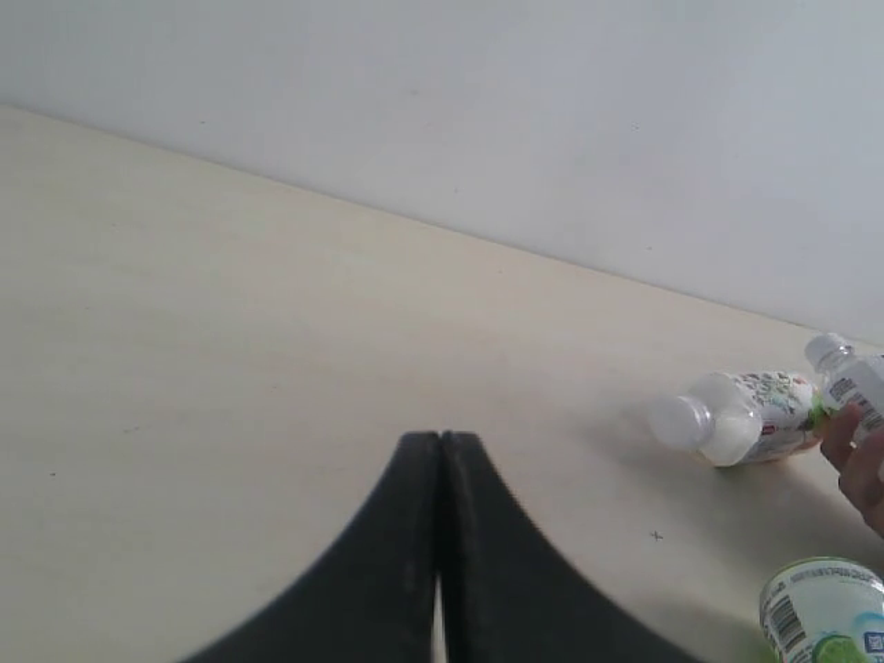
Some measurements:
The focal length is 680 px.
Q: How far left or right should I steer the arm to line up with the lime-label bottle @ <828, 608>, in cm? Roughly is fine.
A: 20 to the right
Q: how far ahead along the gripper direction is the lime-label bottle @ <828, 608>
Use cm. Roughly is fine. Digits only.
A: 17
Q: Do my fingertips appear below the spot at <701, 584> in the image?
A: no
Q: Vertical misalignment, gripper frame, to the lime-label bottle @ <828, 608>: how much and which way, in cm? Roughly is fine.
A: 20 down
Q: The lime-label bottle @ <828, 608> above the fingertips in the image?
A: no
